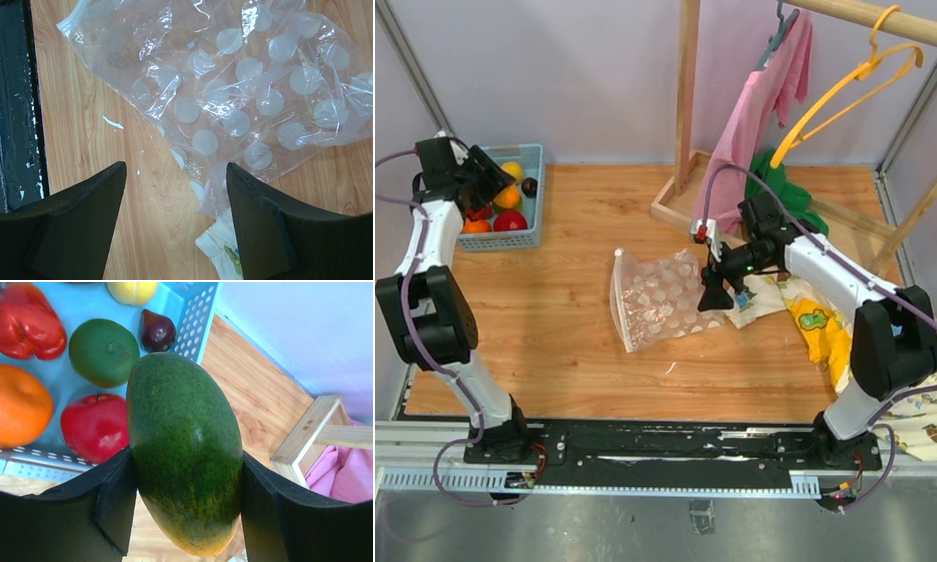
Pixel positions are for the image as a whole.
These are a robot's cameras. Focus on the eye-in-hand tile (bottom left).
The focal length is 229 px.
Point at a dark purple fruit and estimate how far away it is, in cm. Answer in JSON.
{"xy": [157, 331], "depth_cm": 28.4}
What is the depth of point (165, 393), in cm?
10.2
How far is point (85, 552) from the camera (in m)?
0.07
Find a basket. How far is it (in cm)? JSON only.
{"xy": [201, 317], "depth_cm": 29.2}
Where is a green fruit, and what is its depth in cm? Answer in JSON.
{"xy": [104, 351], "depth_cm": 23.6}
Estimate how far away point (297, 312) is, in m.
0.35
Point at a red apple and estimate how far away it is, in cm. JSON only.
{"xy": [97, 425], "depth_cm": 22.5}
